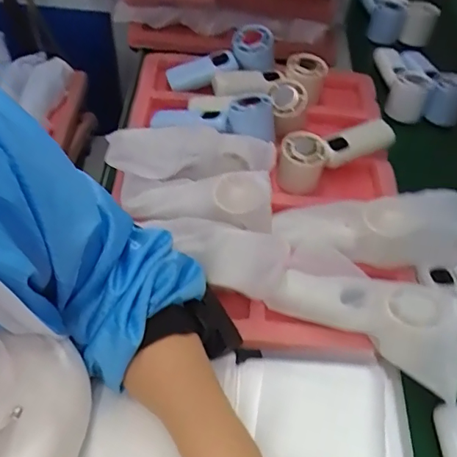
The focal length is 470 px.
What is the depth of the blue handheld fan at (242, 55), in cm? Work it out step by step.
Endpoints: (165, 72), (273, 44)
Real span ~ 15.6 cm
Apparent span = sqrt((273 - 165)**2 + (72 - 44)**2) = 112 px
Distance = focal length * real span / apparent span = 470 * 15.6 / 112 = 65.5 cm
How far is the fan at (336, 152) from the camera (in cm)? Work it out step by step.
Endpoints: (279, 186), (387, 123)
Real span ~ 15.6 cm
Apparent span = sqrt((387 - 279)**2 + (186 - 123)**2) = 125 px
Distance = focal length * real span / apparent span = 470 * 15.6 / 125 = 58.7 cm
